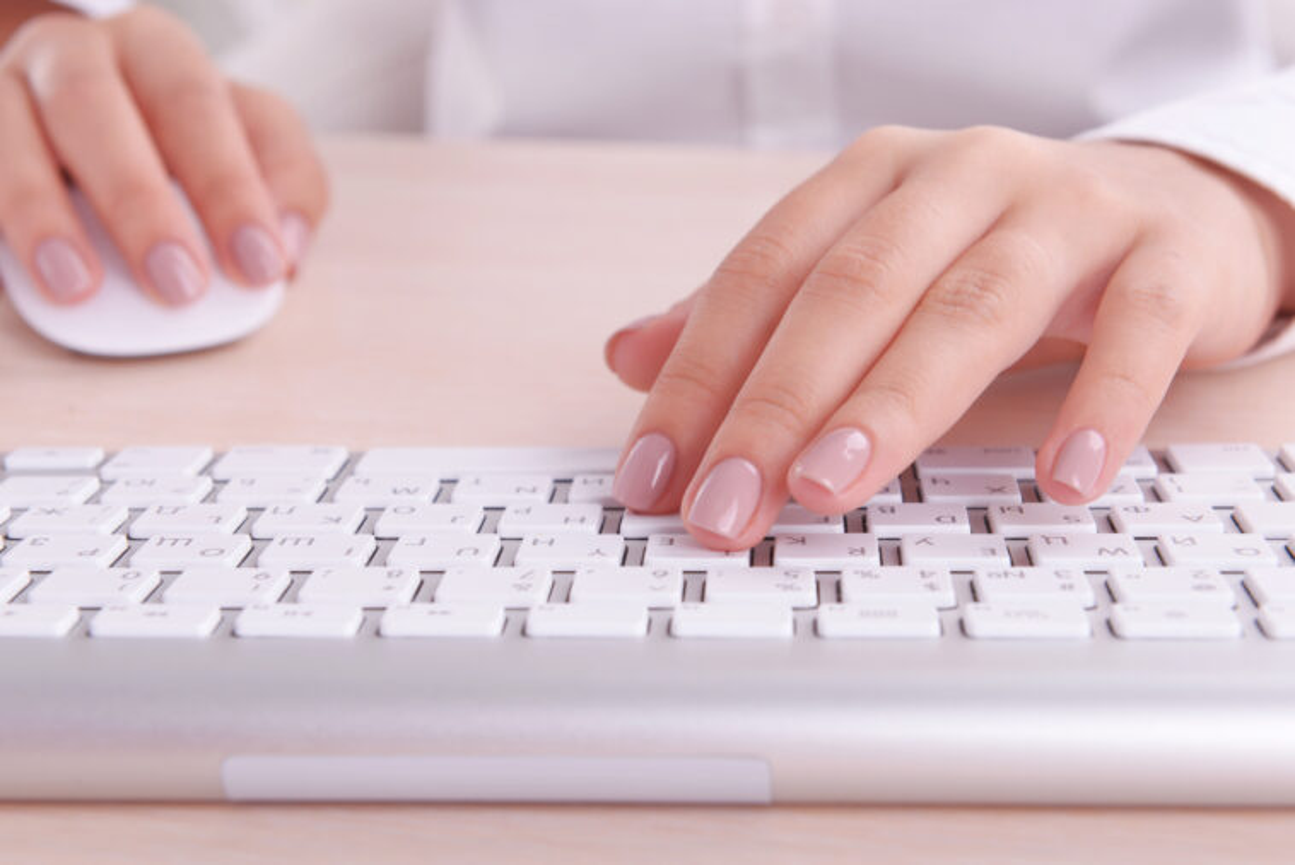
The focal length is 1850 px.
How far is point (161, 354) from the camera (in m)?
0.34
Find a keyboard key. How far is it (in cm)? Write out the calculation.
Location: (281, 460)
Edge pixels: (212, 465), (345, 458)
Size in pixels = √((345 − 212)² + (465 − 458)²) = 133 px
Real size ≈ 2.0 cm
Distance = focal length × real size ÷ size in pixels = 1850 × 2.0 ÷ 133 = 27.8 cm
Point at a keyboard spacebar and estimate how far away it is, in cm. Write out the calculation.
Location: (486, 458)
Edge pixels: (356, 465), (615, 458)
Size in pixels = √((615 − 356)² + (465 − 458)²) = 259 px
Real size ≈ 3.9 cm
Distance = focal length × real size ÷ size in pixels = 1850 × 3.9 ÷ 259 = 27.9 cm
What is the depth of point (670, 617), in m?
0.23
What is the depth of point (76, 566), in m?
0.24
